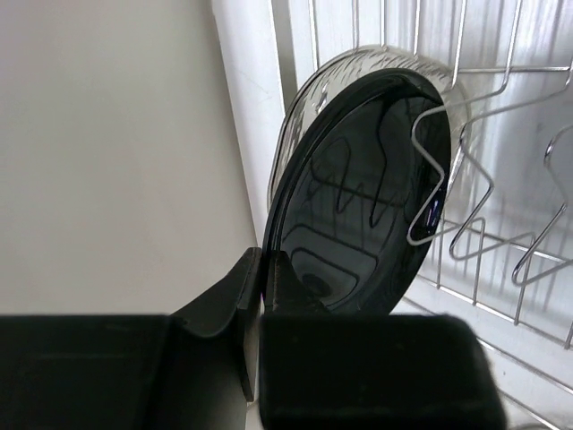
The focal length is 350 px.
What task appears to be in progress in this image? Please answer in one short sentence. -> A gripper appears to be placing a plate into a dish rack or removing it from one.
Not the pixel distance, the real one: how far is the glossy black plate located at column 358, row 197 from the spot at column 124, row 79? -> 37.4 centimeters
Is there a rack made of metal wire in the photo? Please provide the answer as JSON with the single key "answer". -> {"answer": "yes"}
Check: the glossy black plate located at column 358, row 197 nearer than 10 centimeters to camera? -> no
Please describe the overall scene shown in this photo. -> A dark gripper holds the edge of a glossy black plate beside a metal wire rack. A clear, textured round item stands just behind the plate, and the rack has bent wire dividers. A plain, pale surface fills the left side of the view.
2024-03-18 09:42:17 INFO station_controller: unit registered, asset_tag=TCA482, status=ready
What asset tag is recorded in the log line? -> TCA482
